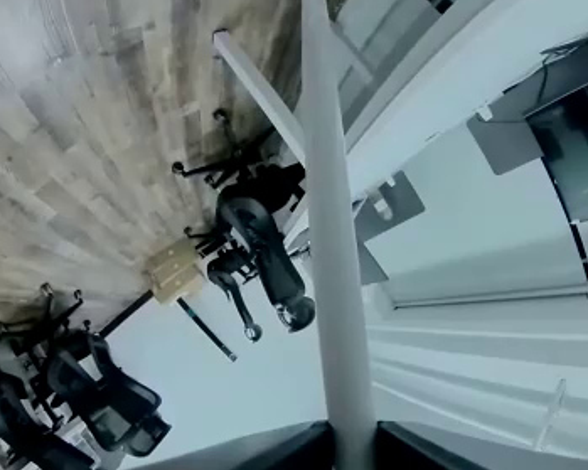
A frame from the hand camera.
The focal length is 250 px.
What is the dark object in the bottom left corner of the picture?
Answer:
A black office chair
I'm trying to tell which is farther from the camera, pixel (504,423) or pixel (229,251). Reply in plain English.
Answer:
Of the pair pixel (504,423) and pixel (229,251), the one farther out is pixel (229,251).
Between pixel (413,315) and the spot seen at (329,201), which is further from where the shot was taken? Reply in plain English.
Answer:
Depth comparison of the spot seen at (329,201) and pixel (413,315): the farther is pixel (413,315).
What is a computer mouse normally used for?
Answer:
It is used to move a pointer and click on things on a computer screen.
If I'm looking through this camera, how far away is pixel (201,191)? Reply in plain English.
Answer:
The camera is separated from pixel (201,191) by 6.4 feet.
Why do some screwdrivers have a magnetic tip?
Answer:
The magnetic tip holds a steel screw in place so it doesn't fall off while you line it up.
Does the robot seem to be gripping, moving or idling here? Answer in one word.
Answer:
Idling
